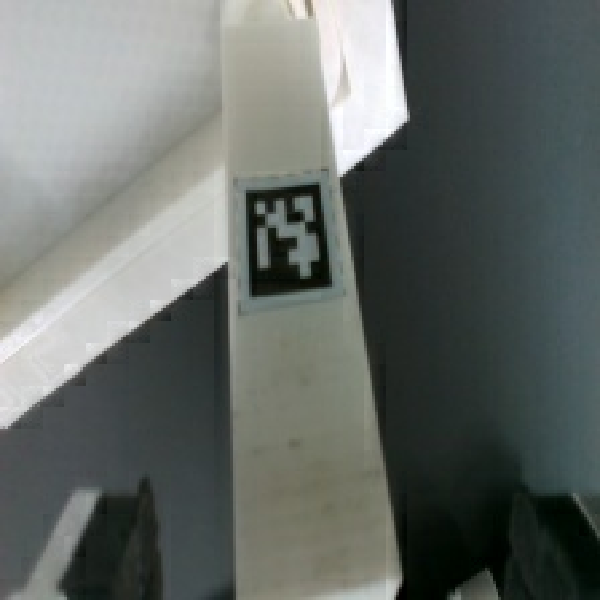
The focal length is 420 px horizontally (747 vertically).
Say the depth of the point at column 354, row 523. 0.089 m
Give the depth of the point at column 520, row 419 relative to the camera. 0.350 m
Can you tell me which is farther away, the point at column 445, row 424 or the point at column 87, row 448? the point at column 445, row 424
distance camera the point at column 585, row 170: 0.248 m
